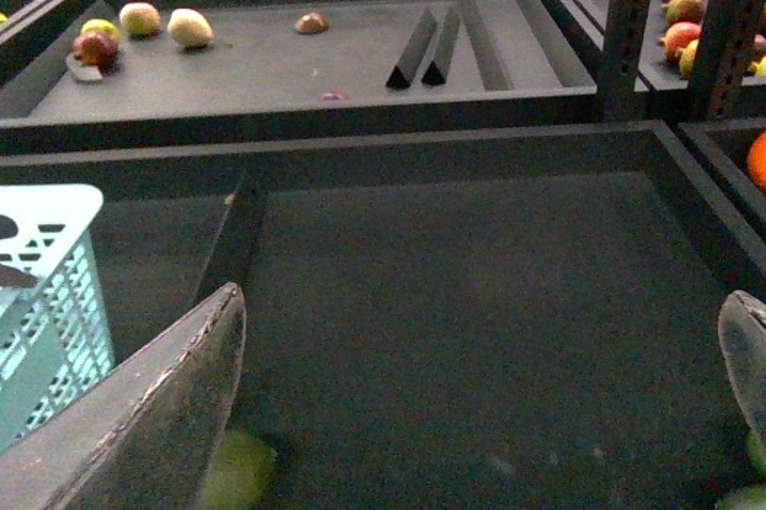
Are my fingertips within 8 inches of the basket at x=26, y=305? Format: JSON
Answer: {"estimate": false}
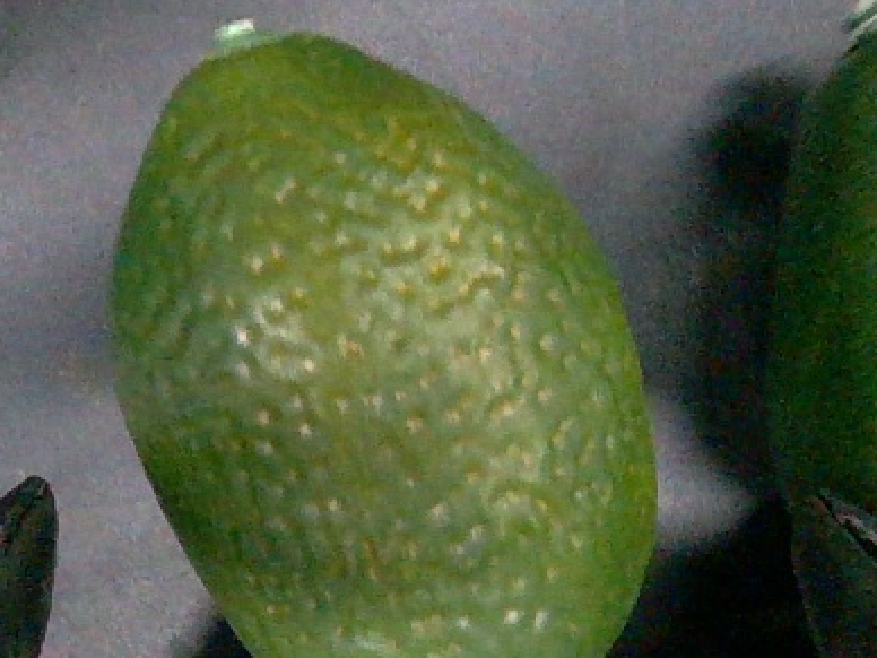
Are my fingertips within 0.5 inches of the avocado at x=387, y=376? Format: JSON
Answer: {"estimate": false}
